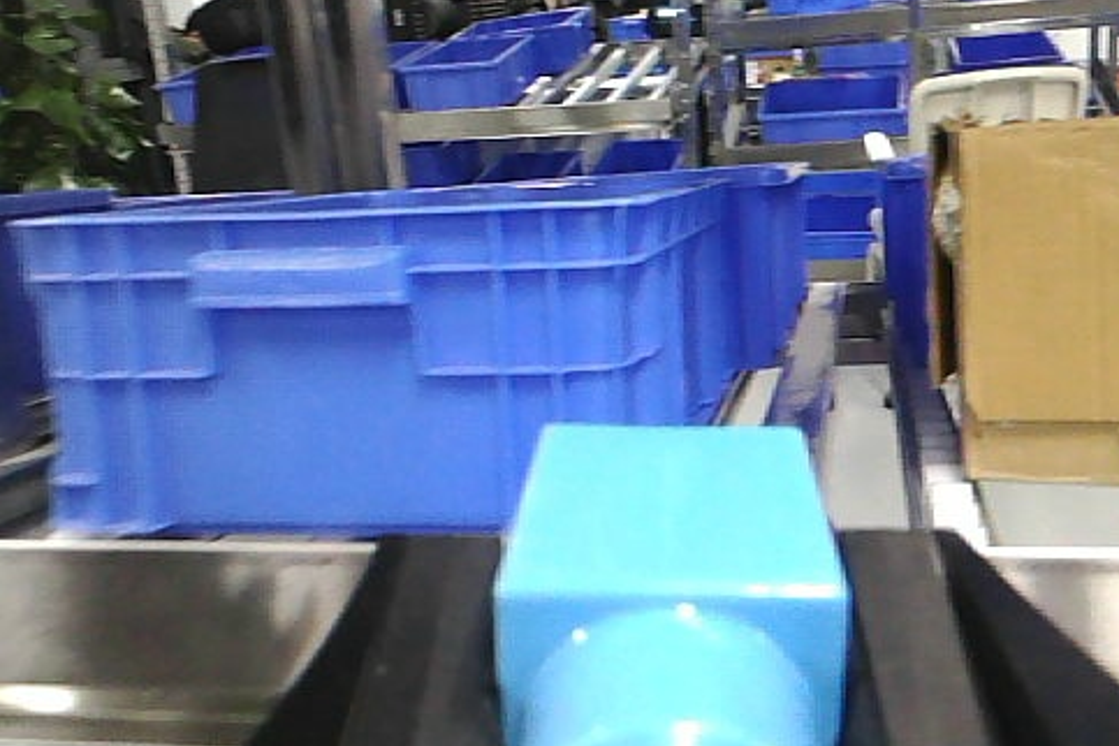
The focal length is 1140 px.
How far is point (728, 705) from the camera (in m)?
0.086
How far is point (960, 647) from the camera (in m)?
0.093
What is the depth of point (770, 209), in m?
0.834
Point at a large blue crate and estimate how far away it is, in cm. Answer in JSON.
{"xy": [297, 364], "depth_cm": 55.4}
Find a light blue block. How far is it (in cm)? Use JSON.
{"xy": [673, 596], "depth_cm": 9.2}
